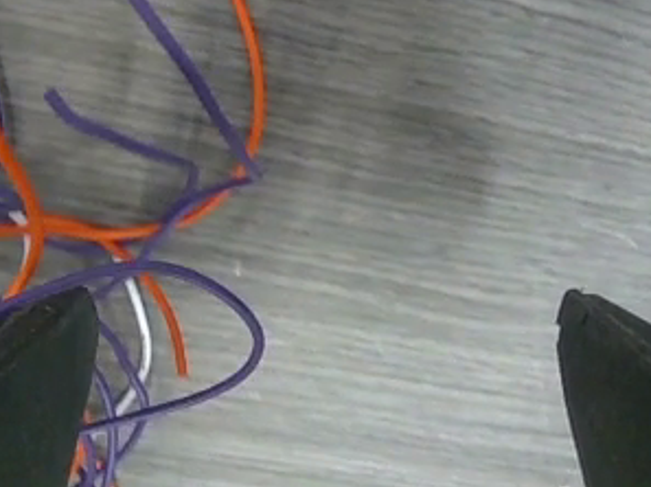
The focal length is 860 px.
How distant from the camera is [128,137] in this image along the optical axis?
16.6cm

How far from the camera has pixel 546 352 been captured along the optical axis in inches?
7.48

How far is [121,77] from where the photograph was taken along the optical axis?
0.162 m

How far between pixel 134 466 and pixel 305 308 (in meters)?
0.056

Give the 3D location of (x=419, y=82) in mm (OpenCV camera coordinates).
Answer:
(18, -31, 164)

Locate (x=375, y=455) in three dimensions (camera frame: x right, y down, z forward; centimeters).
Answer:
(1.2, 4.8, 20.0)

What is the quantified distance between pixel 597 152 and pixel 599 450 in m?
0.066

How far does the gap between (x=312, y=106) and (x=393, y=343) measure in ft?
0.183

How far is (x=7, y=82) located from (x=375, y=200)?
7.4 cm

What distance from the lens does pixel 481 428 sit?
198 millimetres

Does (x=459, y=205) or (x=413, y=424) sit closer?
(x=459, y=205)

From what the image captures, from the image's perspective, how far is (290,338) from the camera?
186 millimetres

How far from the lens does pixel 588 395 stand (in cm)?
13.3

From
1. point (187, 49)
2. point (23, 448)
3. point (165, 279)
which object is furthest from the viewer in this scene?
point (165, 279)

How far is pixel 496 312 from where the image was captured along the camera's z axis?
18.5 centimetres

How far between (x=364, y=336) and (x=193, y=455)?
0.049 meters

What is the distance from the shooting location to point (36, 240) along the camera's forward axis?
6.67 inches

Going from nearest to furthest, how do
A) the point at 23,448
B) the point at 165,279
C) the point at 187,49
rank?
the point at 23,448 → the point at 187,49 → the point at 165,279

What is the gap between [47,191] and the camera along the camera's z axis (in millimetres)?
171

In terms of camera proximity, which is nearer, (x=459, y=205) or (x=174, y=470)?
(x=459, y=205)

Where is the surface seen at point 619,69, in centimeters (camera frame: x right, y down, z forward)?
(5.7, -3.4, 16.4)

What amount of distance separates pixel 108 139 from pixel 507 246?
0.274 feet

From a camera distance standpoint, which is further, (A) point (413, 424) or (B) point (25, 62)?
(A) point (413, 424)
